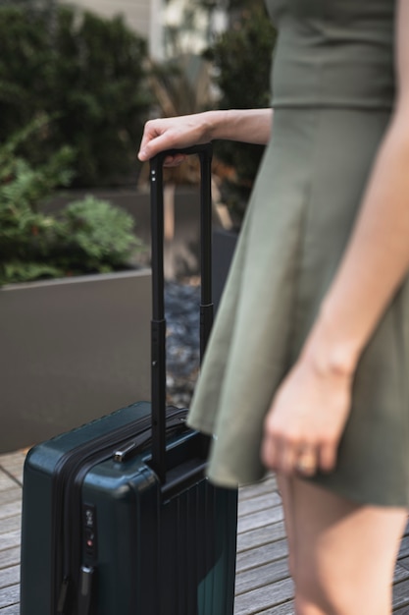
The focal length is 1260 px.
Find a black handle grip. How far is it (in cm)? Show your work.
Pixel: (159, 288)
Endpoints: (159, 476), (191, 146)
Apparent size = √((191 - 159)² + (476 - 146)²) = 332 px
True size ≈ 47.0 cm
Depth = focal length × true size / apparent size = 1260 × 47.0 / 332 = 178.4 cm
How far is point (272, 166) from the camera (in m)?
1.433
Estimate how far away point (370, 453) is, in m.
1.374
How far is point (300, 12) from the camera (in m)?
1.394
